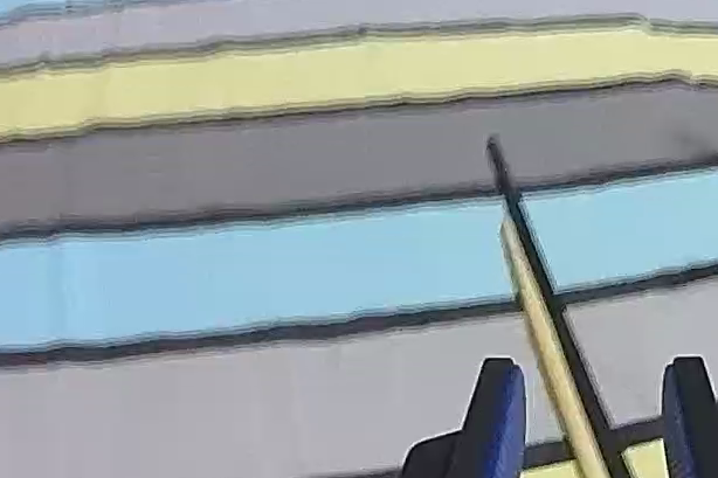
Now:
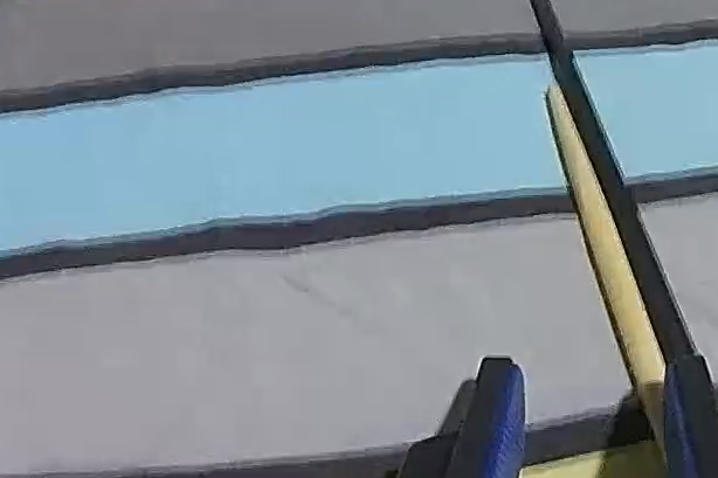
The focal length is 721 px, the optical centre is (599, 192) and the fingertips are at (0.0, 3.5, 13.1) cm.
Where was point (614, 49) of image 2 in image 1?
[551, 191]
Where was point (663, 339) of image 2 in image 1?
[585, 402]
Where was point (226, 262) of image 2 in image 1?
[287, 350]
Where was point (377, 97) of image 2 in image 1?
[379, 230]
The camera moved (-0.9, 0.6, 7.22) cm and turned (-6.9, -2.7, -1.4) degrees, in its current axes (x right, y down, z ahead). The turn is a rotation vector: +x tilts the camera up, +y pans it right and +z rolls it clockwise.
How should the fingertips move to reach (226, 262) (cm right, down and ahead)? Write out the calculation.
Same point in image 1: (287, 350)
Lens distortion: significant, but it mostly cancels in the depth
With the camera's turn undone = (287, 350) rotated by (6.9, 2.7, 1.4) degrees = (329, 252)
Shift in x = 329 - 226 = 103 px
Pixels from centre = 329 - 599 = -270 px
Depth = (focal length * move right - pixels from centre * move ahead) / shift = (721 * (-0.9) - (-270) * 7.22) / 103 = (-648.9 - (-1949.4)) / 103 = 1300.5 / 103 = 12.6 cm
Right of the camera: about -7.2 cm
Down from the camera: about 1.4 cm
From the fingertips = (right, down, depth) - fingertips = (-7.2, 1.4, 12.6) - (0.0, 3.5, 13.1) = (-7.2, -2.1, -0.5) cm
Between the fingers? no
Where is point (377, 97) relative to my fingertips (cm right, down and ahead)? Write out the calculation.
Same point in image 1: (379, 230)
Lens distortion: too large to triangulate
Estimated depth: about 16.4 cm
Right of the camera: about -5.3 cm
Down from the camera: about -2.3 cm
From the fingertips = (right, down, depth) - fingertips = (-5.3, -2.3, 16.4) - (0.0, 3.5, 13.1) = (-5.3, -5.8, 3.3) cm
Between the fingers? no
